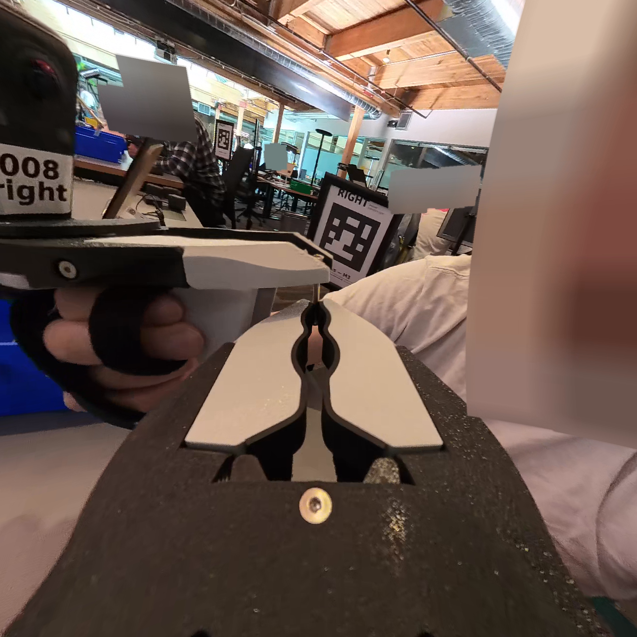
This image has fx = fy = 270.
- Find how much deeper the spot at pixel (451,83) is than the spot at pixel (134,15) in this image.
- About 2.7 ft
- how far is the spot at pixel (72,404) from the spot at pixel (134,15) in real life
- About 21.3 ft
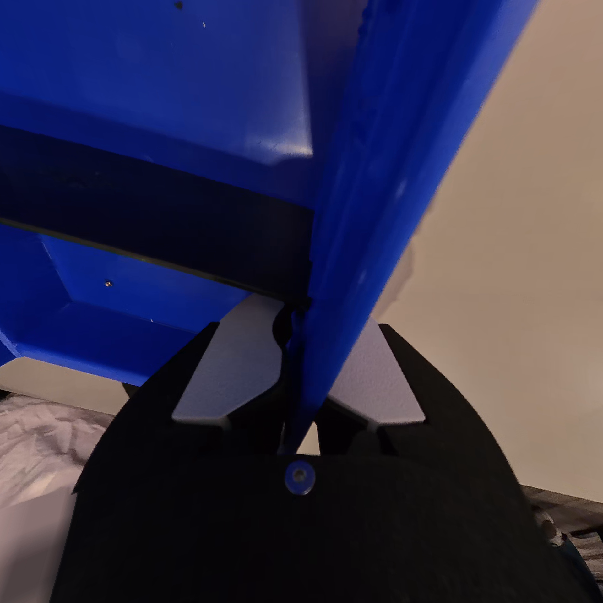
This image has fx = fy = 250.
- how far is the spot at pixel (140,79) from the spot at pixel (109,125) in real life
- About 0.1 ft
